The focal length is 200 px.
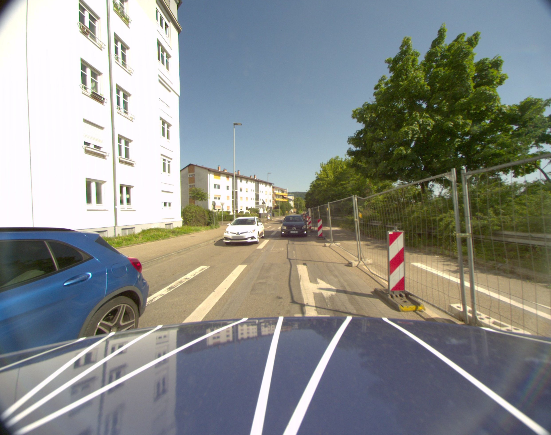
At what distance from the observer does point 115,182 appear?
11522mm

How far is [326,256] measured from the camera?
781 centimetres

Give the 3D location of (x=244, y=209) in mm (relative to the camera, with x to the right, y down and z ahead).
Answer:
(-9770, -2355, 64038)

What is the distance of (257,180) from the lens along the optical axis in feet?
229

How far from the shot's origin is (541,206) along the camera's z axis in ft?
15.8

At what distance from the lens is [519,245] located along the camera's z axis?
520 cm

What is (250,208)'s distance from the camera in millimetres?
63647

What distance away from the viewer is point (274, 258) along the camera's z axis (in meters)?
7.71

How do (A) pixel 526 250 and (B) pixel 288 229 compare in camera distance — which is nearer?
(A) pixel 526 250

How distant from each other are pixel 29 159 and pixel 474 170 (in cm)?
1951

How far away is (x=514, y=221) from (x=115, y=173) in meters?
17.0

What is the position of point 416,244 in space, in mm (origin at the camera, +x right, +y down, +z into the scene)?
(5841, 1116, 8159)

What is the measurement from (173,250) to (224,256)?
2.72m

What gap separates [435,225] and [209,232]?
15873mm

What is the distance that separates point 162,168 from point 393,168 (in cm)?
1734

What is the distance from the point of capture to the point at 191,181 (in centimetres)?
5538

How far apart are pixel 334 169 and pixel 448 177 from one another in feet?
63.3

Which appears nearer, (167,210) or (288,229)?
(288,229)

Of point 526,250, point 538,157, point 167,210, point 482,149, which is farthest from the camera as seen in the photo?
point 167,210

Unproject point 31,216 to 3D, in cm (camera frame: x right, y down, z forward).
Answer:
(-917, -5, 789)

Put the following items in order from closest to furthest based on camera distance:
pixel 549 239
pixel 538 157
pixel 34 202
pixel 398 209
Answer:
pixel 549 239 → pixel 538 157 → pixel 34 202 → pixel 398 209

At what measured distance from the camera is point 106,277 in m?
2.28

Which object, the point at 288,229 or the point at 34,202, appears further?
the point at 288,229
